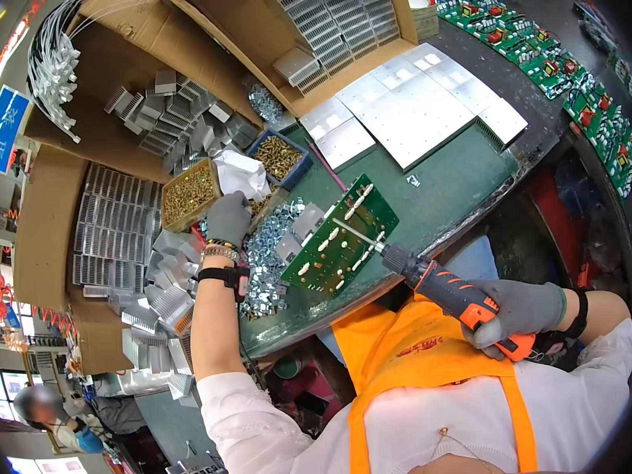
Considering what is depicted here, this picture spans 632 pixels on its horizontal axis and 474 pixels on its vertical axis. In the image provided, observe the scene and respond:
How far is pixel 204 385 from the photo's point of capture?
261mm

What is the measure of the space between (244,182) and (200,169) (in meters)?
0.139

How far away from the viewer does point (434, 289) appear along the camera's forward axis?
0.235 metres

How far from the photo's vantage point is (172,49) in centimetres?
27.7

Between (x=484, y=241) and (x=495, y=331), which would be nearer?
(x=495, y=331)

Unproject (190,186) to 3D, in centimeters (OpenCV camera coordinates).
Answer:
(-31.7, -12.6, 54.7)

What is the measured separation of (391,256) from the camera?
26.5 centimetres

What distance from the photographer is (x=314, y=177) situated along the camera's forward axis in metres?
0.519

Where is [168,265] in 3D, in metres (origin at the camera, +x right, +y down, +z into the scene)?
(-0.354, 0.072, 0.507)

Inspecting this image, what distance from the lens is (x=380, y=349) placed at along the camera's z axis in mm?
486

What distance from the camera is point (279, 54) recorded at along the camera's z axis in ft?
1.634

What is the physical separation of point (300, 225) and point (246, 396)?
27.2cm

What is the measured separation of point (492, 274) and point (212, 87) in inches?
29.60

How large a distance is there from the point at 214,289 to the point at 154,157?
47.3 cm

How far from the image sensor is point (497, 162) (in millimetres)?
375

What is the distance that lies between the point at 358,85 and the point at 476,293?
1.659 ft

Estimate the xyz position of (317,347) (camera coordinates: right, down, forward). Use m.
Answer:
(0.010, 0.427, 0.872)

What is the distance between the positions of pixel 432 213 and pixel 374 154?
17.3cm

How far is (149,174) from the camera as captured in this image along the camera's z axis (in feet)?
1.773

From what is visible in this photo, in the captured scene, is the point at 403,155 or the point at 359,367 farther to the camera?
the point at 359,367
